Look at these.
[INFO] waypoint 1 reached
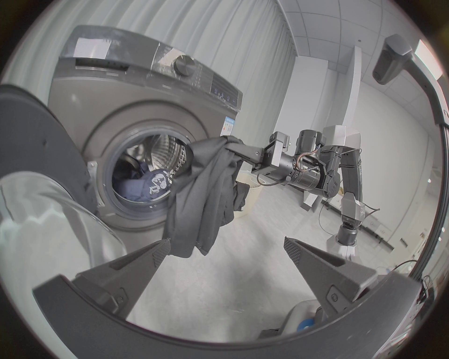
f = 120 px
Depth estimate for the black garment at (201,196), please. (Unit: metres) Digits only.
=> 0.23
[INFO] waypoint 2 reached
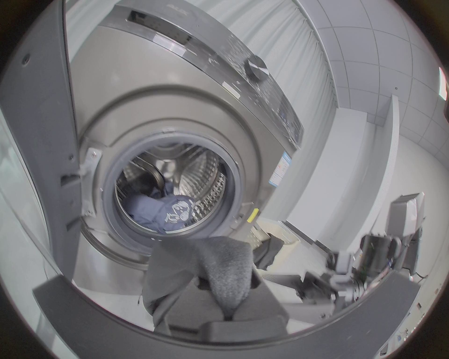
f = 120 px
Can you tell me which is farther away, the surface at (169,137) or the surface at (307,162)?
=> surface at (307,162)
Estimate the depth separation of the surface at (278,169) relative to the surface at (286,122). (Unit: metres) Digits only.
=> 0.08
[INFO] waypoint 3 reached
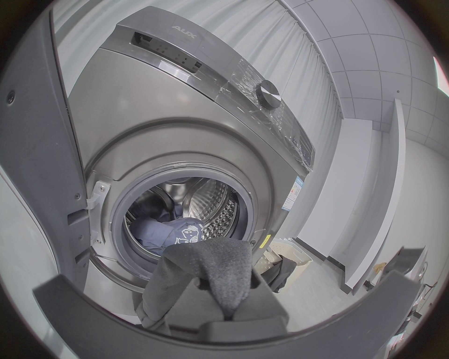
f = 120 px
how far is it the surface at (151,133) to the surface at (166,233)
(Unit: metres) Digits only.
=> 0.34
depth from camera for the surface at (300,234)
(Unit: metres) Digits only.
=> 2.00
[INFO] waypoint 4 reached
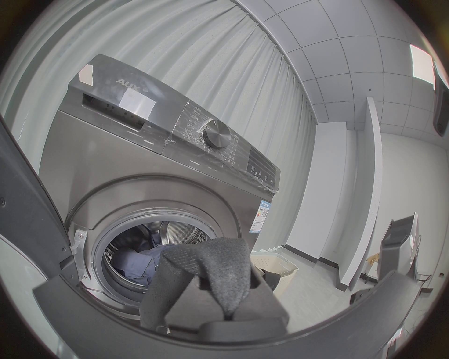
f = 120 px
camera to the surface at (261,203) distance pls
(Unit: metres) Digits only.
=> 0.38
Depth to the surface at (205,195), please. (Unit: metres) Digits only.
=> 0.27
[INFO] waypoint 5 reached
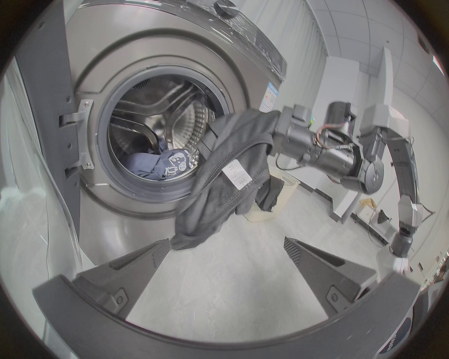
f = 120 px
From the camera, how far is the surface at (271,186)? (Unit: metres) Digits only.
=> 0.64
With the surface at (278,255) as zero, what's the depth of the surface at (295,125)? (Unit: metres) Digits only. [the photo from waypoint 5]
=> -0.46
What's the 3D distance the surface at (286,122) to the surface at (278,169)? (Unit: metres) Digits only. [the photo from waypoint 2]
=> 0.15
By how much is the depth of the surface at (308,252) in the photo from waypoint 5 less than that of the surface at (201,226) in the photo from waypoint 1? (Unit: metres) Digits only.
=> 0.20
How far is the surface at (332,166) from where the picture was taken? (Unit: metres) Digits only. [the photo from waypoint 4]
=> 1.93
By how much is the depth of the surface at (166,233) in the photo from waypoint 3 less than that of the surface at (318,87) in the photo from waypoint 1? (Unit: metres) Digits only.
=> 1.34
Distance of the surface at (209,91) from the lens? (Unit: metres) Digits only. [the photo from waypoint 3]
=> 0.16
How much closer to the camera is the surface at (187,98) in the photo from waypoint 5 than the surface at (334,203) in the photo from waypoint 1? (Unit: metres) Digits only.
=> 1.46
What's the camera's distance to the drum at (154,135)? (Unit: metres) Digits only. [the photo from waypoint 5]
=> 0.45
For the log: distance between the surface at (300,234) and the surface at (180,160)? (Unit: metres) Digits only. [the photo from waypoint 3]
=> 2.63
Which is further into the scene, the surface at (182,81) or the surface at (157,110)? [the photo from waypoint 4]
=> surface at (182,81)
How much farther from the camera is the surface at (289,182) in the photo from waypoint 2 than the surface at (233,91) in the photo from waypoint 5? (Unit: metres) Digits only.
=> 1.39
